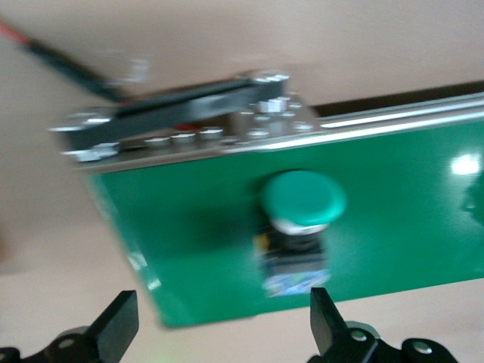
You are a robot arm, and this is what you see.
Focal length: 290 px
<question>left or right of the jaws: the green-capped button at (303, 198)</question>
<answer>right</answer>
